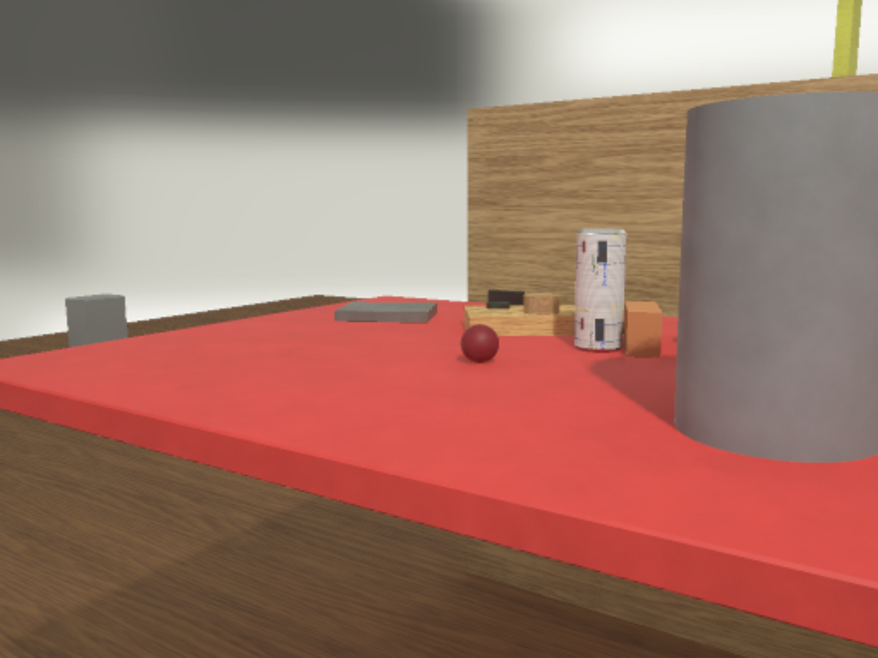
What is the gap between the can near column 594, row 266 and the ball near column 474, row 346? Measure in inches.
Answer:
around 4 inches
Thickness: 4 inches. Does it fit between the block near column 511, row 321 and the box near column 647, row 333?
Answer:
no
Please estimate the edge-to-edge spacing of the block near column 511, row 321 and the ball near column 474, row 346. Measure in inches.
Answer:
around 5 inches
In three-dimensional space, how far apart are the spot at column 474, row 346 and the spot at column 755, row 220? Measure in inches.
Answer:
around 14 inches
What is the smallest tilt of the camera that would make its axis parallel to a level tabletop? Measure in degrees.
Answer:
around 9 degrees
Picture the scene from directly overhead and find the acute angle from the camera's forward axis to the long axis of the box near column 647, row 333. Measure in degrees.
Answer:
around 12 degrees
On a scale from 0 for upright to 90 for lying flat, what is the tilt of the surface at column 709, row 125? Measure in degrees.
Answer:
around 0 degrees
